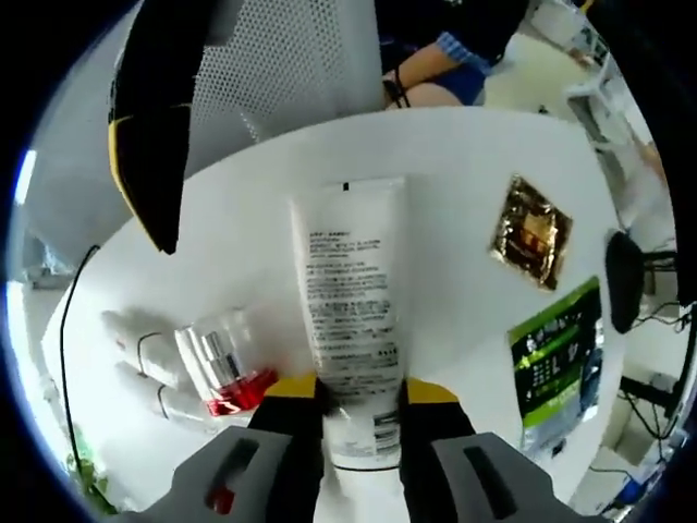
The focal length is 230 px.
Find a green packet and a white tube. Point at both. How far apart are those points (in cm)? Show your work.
Green packet: pixel (555, 345), depth ~ 11.7 cm
White tube: pixel (346, 223), depth ~ 10.9 cm
Difference in the image plane ~ 16.5 cm
Depth difference = 11.7 - 10.9 = 0.8 cm
Total distance = sqrt(difference in the image plane**2 + depth difference**2) = sqrt(16.5**2 + 0.8**2) = 16.5 cm
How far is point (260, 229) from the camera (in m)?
0.121
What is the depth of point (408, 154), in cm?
12.2
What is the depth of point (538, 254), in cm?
12.0
